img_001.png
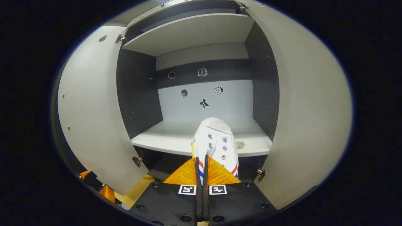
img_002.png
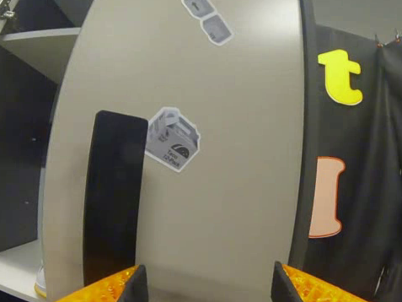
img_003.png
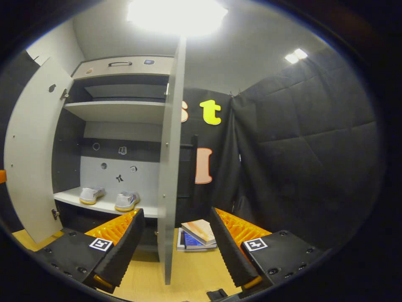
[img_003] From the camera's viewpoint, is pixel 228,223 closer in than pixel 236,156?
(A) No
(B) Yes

(B)

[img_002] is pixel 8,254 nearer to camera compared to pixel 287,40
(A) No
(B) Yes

(A)

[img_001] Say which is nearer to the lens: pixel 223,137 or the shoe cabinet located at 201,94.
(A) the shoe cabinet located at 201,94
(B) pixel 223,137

(B)

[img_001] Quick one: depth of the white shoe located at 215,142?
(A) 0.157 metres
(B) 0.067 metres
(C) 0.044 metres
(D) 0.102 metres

(A)

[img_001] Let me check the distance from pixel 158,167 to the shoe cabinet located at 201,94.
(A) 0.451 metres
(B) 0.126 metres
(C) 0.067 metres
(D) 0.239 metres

(A)

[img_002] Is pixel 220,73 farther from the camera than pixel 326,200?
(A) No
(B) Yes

(A)

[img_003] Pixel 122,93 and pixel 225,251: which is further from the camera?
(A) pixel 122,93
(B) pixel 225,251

(A)

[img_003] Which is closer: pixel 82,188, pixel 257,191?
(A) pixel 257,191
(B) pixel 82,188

(B)

